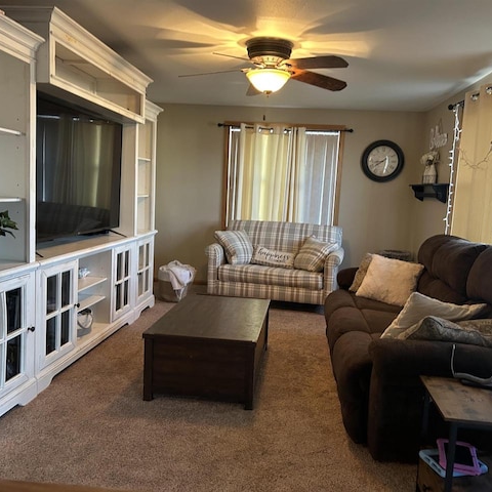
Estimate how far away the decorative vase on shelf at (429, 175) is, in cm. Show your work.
Edge pixels: (429, 164), (429, 184)
Actual size ≈ 20.4 cm
Apparent size = 184 − 164 = 20 px
Focal length ≈ 470 px
Depth = focal length × actual size ÷ apparent size = 470 × 20.4 ÷ 20 = 479.4 cm
